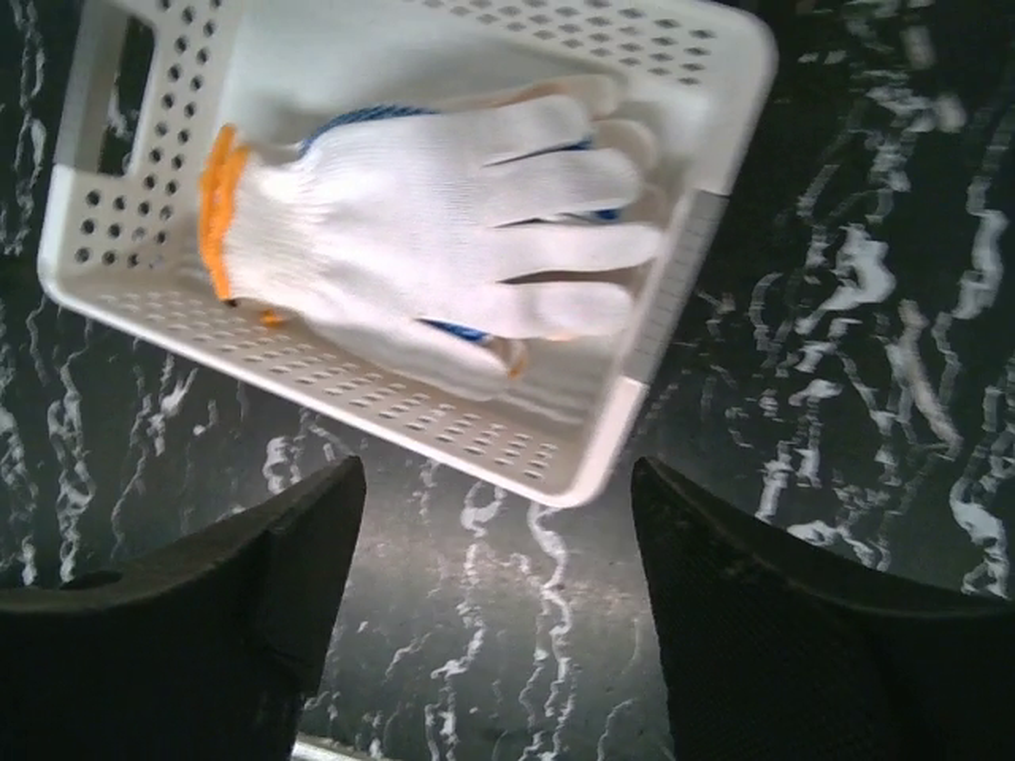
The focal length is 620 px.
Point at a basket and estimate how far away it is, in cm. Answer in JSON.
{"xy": [273, 67], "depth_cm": 35.3}
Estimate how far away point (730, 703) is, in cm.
8.7
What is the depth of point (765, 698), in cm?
7.5
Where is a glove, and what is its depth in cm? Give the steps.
Position in the image: (389, 229)
Edge pixels: (214, 282), (634, 223)
Apparent size = sqrt((634 - 214)**2 + (282 - 223)**2) = 424 px
Actual size ~ 21.0 cm
Distance = focal length * actual size / apparent size = 620 * 21.0 / 424 = 30.7 cm
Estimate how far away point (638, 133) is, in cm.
30.4
